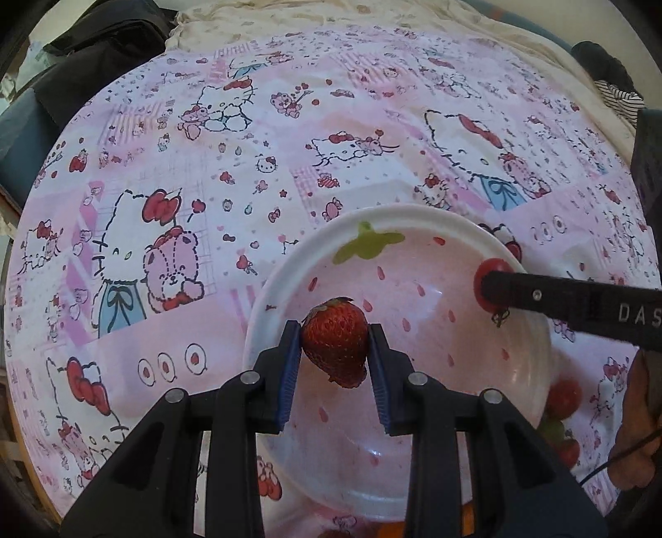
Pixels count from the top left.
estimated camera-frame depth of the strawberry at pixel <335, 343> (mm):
105
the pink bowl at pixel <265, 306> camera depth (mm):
135
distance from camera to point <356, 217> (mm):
161
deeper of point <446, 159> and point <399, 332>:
point <446, 159>
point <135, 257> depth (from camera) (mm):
145
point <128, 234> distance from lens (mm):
158
